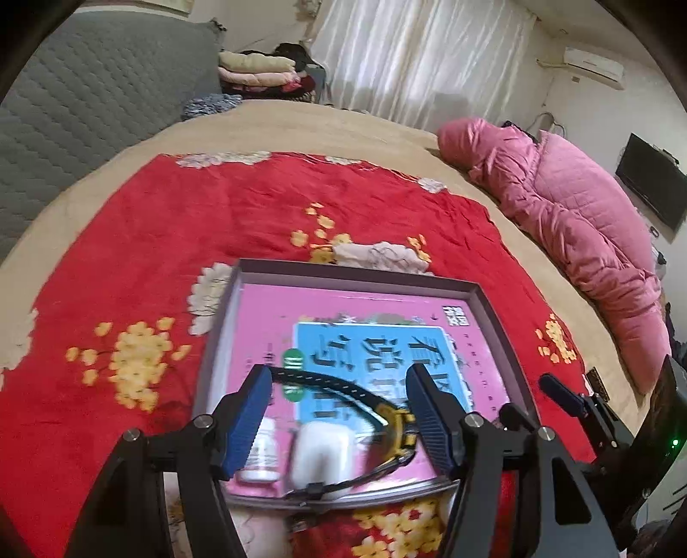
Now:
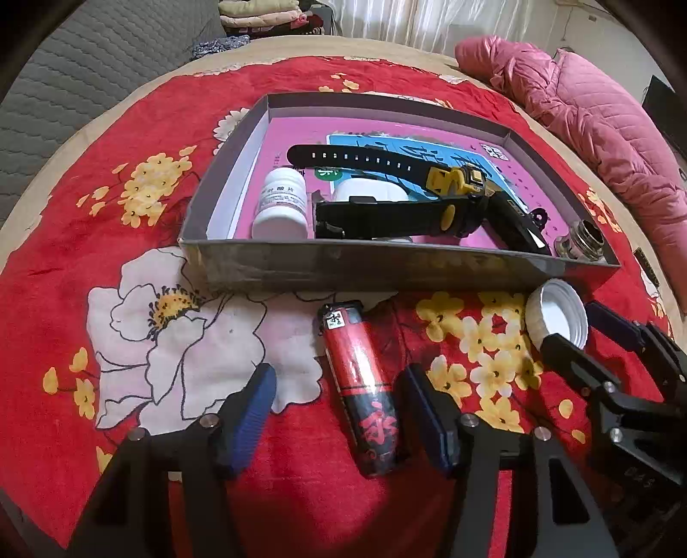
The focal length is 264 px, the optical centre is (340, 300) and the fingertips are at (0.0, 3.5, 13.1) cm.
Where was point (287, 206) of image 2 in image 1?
[263, 470]
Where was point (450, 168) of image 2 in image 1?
[395, 404]
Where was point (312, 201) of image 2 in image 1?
[280, 439]
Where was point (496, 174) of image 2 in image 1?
[450, 355]
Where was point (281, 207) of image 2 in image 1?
[258, 471]
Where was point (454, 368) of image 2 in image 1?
[377, 543]
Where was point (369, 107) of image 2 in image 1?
[339, 277]
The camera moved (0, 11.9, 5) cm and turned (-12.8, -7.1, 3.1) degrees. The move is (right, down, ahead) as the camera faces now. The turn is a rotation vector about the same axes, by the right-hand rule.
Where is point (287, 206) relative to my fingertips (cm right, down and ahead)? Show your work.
Same point in image 1: (263, 470)
Lens distortion: too large to triangulate
Depth ~ 11.3 cm
Right of the camera ~ -2.4 cm
Down from the camera ~ -4.3 cm
From the fingertips = (right, down, depth) - fingertips = (-2.4, -4.3, 11.3) - (0.0, 3.5, 13.1) = (-2.4, -7.8, -1.8) cm
Would closing now pinch that exact spot? no
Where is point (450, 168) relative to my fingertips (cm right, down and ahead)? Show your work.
Same point in image 1: (395, 404)
Lens distortion: too large to triangulate
Depth ~ 14.0 cm
Right of the camera ~ 6.9 cm
Down from the camera ~ -8.2 cm
From the fingertips = (right, down, depth) - fingertips = (6.9, -8.2, 14.0) - (0.0, 3.5, 13.1) = (6.9, -11.7, 0.9) cm
Would closing now pinch that exact spot? no
